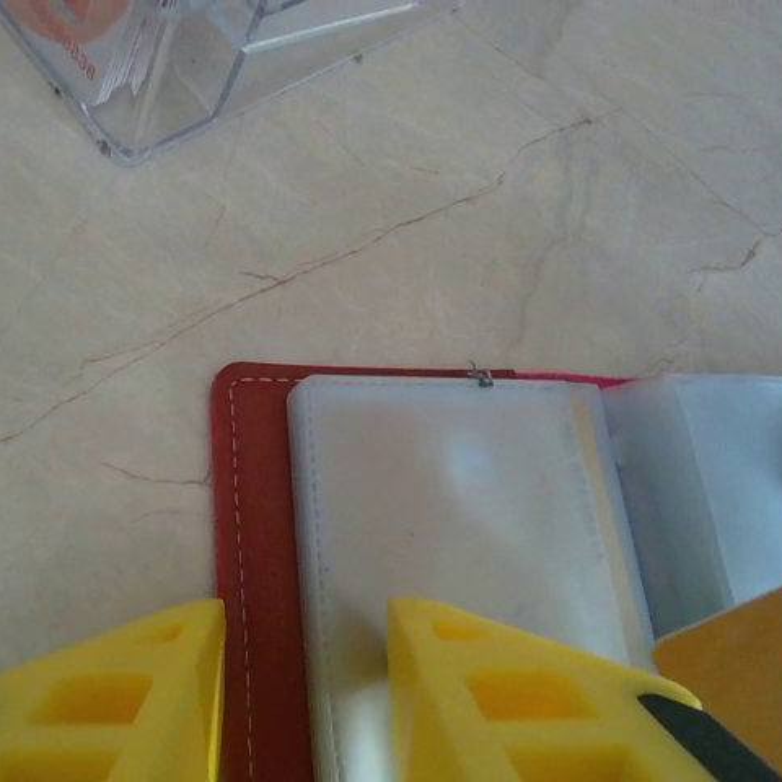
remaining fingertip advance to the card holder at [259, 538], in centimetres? ~1.4 centimetres.
